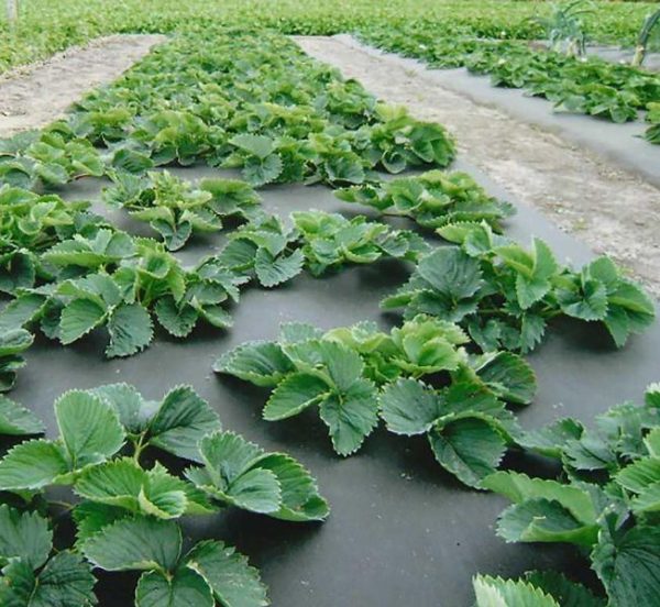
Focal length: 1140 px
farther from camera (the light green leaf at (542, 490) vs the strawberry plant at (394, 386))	strawberry plant
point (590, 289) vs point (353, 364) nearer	point (353, 364)
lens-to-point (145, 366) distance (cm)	127
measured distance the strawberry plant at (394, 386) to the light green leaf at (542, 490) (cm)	21
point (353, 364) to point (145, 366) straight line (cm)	26
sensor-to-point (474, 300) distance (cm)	132
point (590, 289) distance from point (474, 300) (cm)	14
